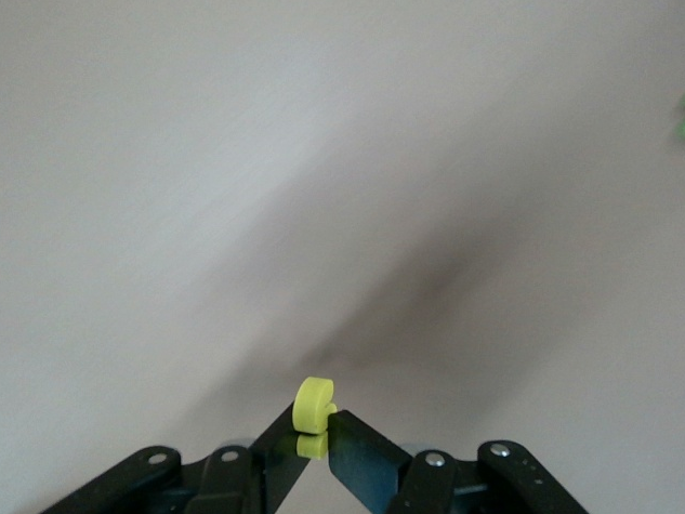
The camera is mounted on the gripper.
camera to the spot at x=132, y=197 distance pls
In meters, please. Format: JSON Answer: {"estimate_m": 0.197}
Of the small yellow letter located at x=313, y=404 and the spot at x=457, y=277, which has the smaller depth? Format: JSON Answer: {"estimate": "small yellow letter located at x=313, y=404"}
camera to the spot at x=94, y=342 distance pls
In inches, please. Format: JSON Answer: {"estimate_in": 8.1}
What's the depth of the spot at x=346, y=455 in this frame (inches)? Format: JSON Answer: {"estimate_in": 4.6}
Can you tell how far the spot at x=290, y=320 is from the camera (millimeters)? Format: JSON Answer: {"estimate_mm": 207}
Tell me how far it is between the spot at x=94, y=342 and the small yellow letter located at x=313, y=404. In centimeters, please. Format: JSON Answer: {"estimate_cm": 13.1}
